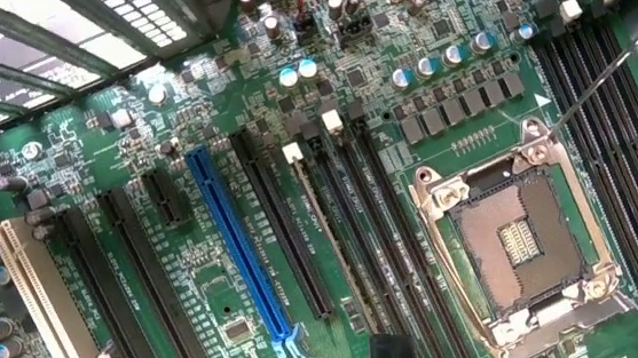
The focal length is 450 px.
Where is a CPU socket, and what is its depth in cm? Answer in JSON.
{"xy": [520, 233], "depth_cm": 21.2}
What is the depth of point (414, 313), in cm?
20.5
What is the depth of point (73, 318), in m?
0.19
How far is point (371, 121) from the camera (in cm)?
20.6
